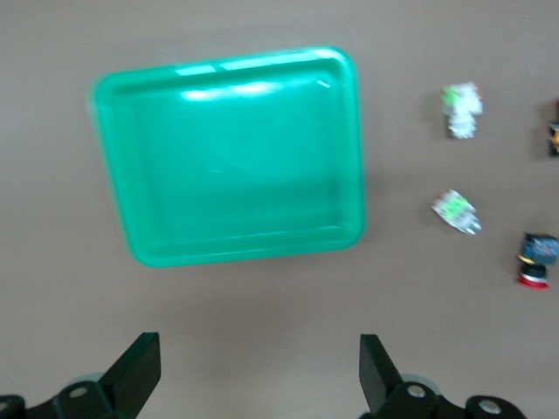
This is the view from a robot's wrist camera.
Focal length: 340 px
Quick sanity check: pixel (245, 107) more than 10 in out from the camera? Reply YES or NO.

YES.

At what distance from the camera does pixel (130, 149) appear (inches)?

17.9 in.

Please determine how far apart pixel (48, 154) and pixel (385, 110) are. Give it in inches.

18.6 in.

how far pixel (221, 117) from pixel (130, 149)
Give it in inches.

5.1 in.

